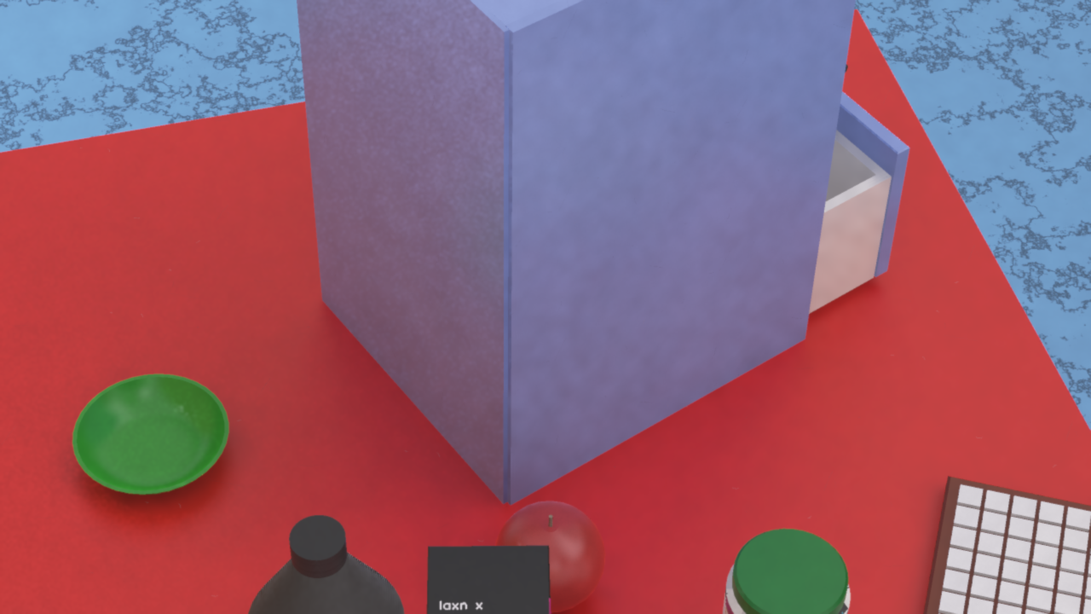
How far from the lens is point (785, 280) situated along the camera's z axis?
164.4 cm

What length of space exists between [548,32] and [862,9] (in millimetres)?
2182

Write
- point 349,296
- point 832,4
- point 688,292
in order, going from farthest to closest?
1. point 349,296
2. point 688,292
3. point 832,4

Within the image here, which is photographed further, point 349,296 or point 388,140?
point 349,296

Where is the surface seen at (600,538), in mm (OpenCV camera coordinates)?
(37, 156, 1526)

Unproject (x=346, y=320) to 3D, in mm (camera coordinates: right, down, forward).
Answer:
(-150, 10, 1712)

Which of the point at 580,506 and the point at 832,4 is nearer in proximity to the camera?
the point at 832,4

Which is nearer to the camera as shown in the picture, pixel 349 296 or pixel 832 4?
pixel 832 4

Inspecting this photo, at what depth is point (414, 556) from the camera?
5.168ft

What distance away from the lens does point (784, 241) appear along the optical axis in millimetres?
1610

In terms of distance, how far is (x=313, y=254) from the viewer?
1.77 m

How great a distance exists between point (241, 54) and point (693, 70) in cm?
199.8

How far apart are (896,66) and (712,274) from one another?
5.979 ft

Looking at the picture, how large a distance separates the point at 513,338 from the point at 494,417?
0.300 ft

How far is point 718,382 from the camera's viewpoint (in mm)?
1678

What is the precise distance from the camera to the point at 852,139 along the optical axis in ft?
5.55

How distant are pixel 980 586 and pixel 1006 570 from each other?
0.02m

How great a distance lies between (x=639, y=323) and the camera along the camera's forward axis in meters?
1.56

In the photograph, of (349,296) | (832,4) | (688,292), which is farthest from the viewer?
(349,296)

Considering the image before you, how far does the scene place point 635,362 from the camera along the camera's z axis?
1588 millimetres

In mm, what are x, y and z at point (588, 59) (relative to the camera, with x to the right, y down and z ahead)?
(25, -147, 1341)

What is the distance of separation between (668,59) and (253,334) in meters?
0.47

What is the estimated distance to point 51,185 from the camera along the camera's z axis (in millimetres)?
1818
